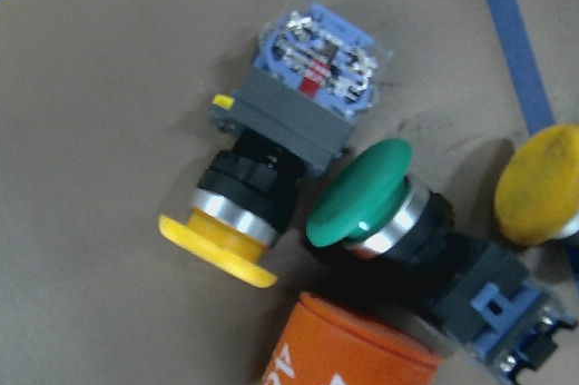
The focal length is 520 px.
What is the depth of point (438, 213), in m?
0.142
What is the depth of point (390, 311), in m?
0.179
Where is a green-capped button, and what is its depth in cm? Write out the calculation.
Position in the image: (364, 197)
Edges: (316, 245), (411, 150)
Size in pixels = √((411 - 316)² + (245 - 150)²) = 134 px
True size ≈ 3.6 cm
Depth = focal length · true size / size in pixels = 520 · 3.6 / 134 = 14.0 cm
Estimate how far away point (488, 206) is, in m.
0.179
